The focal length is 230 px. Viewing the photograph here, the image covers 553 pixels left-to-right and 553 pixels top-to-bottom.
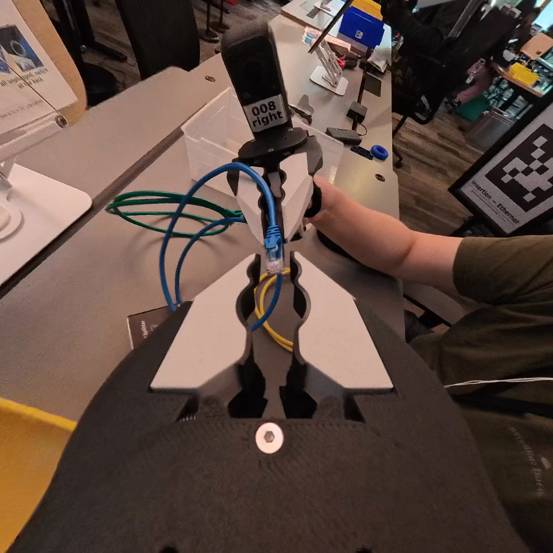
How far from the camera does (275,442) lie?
52 mm

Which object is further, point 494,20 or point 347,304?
point 494,20

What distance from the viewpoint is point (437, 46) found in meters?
1.48

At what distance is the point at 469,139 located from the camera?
3.35 meters

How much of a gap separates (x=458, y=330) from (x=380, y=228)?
0.767 ft

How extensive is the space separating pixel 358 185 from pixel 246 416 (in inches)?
24.67

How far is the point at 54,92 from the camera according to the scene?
26.5 cm

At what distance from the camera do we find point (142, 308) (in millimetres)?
327

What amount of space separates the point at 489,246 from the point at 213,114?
1.796 feet

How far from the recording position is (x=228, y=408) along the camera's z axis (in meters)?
0.30

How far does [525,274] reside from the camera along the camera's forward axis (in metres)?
0.32

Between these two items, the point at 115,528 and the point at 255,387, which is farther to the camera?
the point at 255,387

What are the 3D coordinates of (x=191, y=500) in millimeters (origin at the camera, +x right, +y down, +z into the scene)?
(-15, 40, 42)

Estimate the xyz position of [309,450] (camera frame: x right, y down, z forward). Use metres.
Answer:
(0.007, 0.036, 0.048)

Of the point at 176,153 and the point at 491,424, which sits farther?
the point at 176,153

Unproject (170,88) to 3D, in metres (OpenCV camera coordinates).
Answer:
(-0.282, -0.504, 0.622)

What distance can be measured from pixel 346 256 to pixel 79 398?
46.9 cm

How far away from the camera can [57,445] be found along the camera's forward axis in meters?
0.24

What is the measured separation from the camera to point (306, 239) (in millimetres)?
486

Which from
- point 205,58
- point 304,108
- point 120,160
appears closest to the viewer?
point 120,160

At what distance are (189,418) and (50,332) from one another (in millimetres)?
334

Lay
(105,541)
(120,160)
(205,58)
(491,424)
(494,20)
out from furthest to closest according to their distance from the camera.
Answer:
(205,58) > (494,20) > (120,160) > (491,424) > (105,541)
